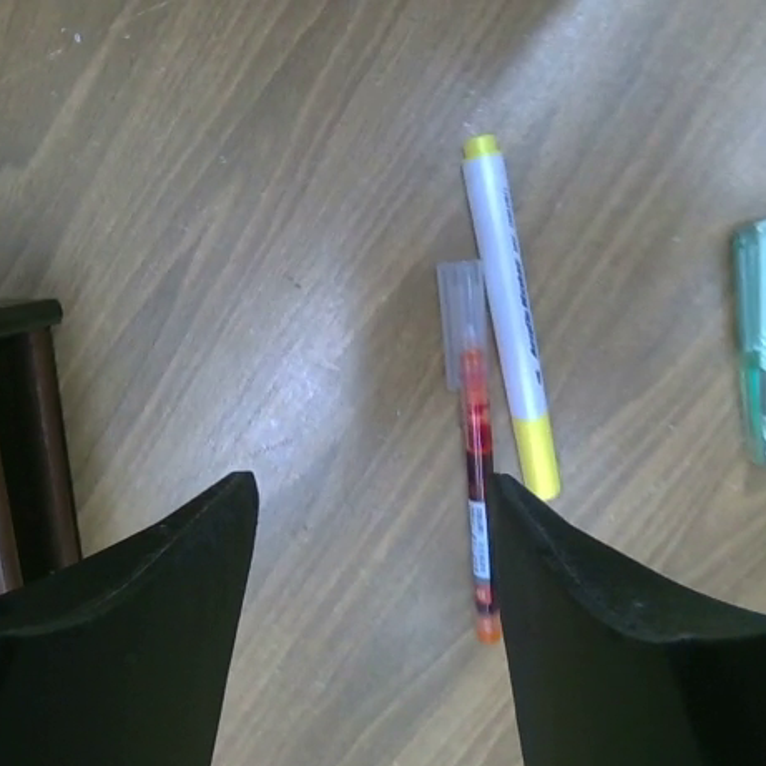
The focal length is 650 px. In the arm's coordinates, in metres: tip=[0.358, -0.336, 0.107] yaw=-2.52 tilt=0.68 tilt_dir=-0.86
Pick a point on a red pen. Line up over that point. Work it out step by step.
Red pen: at (462, 294)
Spot straight below the gripper: (396, 410)
Offset right in the image ≈ 0.023 m
Offset up in the image ≈ 0.041 m
Image right, in the arm's axes = (cos(yaw), sin(yaw)) = (cos(-2.52), sin(-2.52)) = (-0.813, -0.582)
Image up, in the arm's axes = (-sin(yaw), cos(yaw)) = (0.582, -0.813)
Move = offset right × image right + offset up × image up = 0.023 × (-0.813, -0.582) + 0.041 × (0.582, -0.813) = (0.005, -0.047) m
New position = tip + move = (0.358, -0.336) + (0.005, -0.047) = (0.363, -0.383) m
Distance to move = √(0.005² + (-0.047)²) = 0.047 m
Lined up to begin with (within 0.02 m)? 0.047 ≥ 0.02, so no
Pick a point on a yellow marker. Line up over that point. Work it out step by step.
Yellow marker: at (484, 165)
Spot straight below the gripper: (396, 410)
Offset right in the image ≈ 0.029 m
Offset up in the image ≈ 0.081 m
Image right, in the arm's axes = (cos(yaw), sin(yaw)) = (cos(-2.52), sin(-2.52)) = (-0.813, -0.582)
Image up, in the arm's axes = (-sin(yaw), cos(yaw)) = (0.582, -0.813)
Move = offset right × image right + offset up × image up = 0.029 × (-0.813, -0.582) + 0.081 × (0.582, -0.813) = (0.024, -0.083) m
New position = tip + move = (0.358, -0.336) + (0.024, -0.083) = (0.382, -0.419) m
Distance to move = √(0.024² + (-0.083)²) = 0.086 m
Lined up to begin with (within 0.02 m)? 0.086 ≥ 0.02, so no
